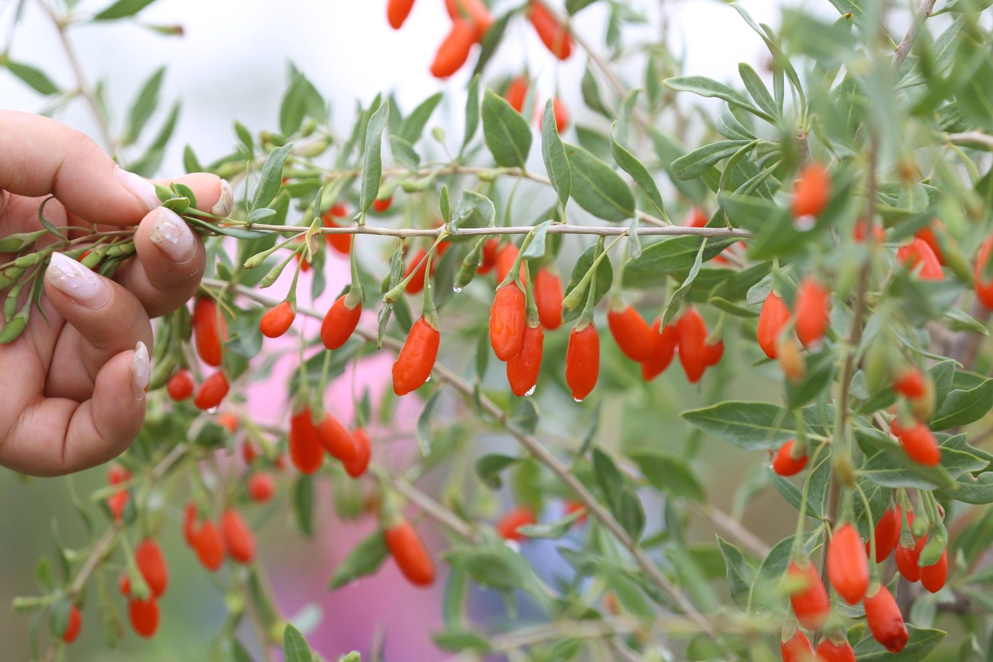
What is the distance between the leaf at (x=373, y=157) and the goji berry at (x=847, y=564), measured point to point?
14.3 cm
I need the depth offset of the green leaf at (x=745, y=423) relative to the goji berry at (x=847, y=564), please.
4.7 cm
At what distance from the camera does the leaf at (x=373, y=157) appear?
25.3 cm
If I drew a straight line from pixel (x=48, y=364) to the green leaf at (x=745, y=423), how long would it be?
20.0 cm
